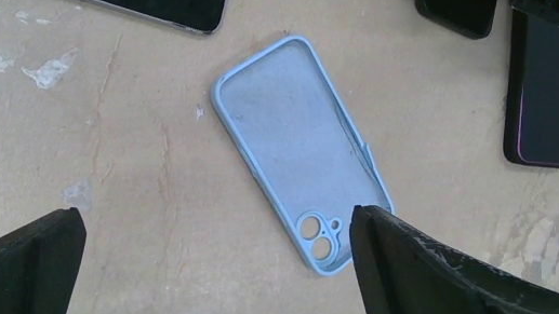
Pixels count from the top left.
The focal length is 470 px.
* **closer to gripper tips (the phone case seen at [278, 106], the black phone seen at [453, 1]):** phone case
